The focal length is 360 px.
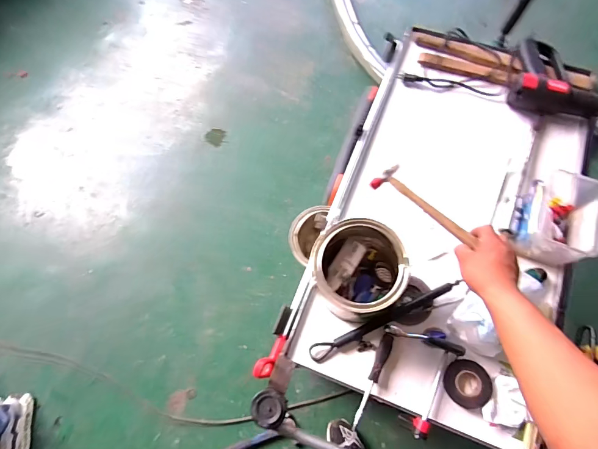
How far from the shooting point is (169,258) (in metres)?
1.50

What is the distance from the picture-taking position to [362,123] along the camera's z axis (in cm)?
88.1

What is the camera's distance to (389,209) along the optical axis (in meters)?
0.80

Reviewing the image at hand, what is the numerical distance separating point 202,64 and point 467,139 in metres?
1.44

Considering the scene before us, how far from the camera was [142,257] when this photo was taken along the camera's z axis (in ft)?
4.94

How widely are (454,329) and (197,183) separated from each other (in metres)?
1.24

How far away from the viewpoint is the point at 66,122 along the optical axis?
5.632ft

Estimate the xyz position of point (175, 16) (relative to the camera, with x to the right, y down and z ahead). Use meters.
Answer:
(-0.660, -1.109, 1.928)

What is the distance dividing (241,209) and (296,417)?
827 mm

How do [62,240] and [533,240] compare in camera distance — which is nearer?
[533,240]

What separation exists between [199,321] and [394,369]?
3.084 feet

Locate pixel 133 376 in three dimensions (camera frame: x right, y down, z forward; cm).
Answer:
(-61.2, 56.2, 133.3)

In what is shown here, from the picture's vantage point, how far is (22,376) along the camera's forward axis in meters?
1.35

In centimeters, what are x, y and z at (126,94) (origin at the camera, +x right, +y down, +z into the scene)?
(-84.7, -63.8, 176.9)

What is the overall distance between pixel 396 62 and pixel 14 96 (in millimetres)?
1858

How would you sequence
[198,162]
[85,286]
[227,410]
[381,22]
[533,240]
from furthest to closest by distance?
1. [381,22]
2. [198,162]
3. [85,286]
4. [227,410]
5. [533,240]

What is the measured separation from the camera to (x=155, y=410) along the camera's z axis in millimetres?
1354

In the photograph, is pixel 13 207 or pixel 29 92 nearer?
pixel 13 207

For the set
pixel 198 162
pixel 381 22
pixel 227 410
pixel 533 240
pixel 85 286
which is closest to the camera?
pixel 533 240

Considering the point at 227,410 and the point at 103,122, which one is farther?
the point at 103,122

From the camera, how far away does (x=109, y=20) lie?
1.91m

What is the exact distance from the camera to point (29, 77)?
1801 millimetres

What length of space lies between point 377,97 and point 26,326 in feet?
5.03
